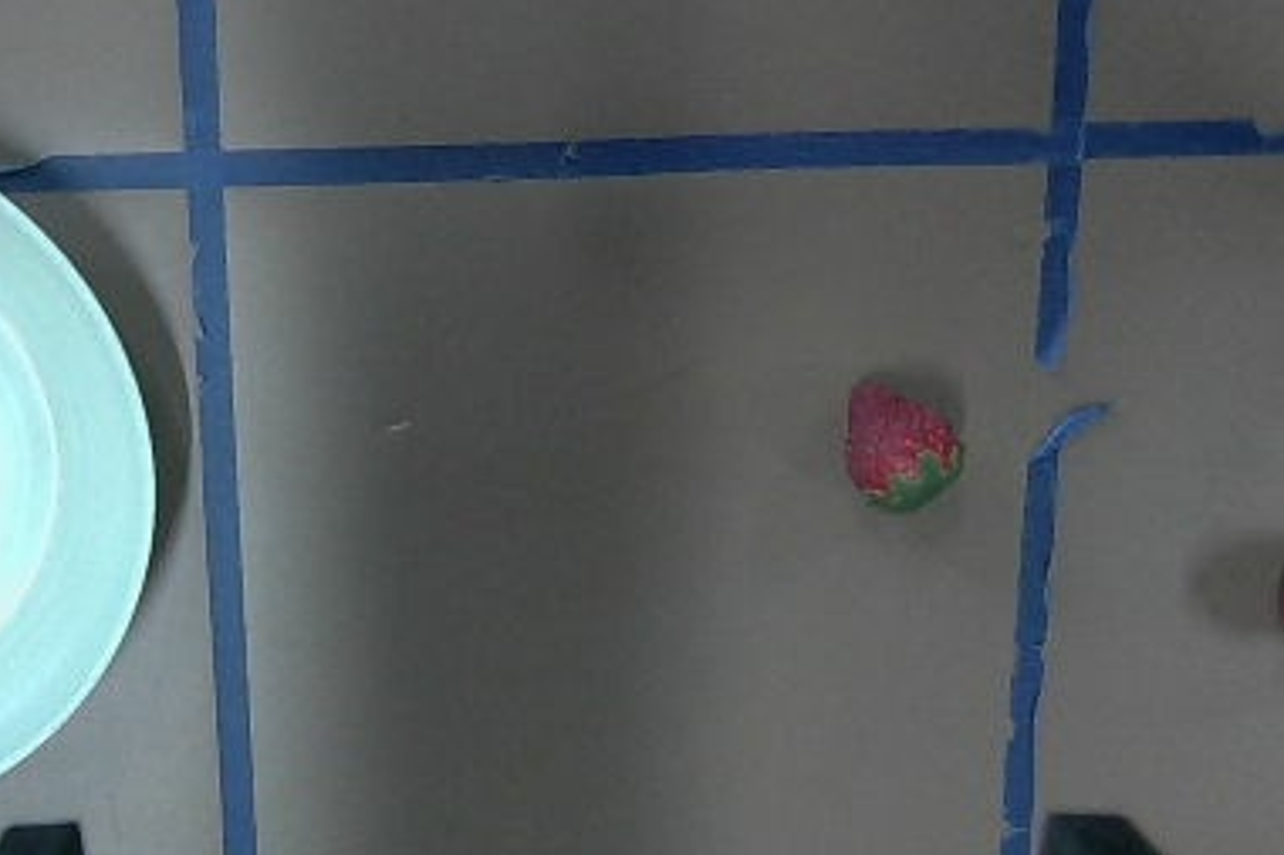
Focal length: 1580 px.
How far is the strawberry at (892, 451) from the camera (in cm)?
43.0
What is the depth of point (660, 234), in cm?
43.9
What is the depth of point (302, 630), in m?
0.461
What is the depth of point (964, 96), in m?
0.434
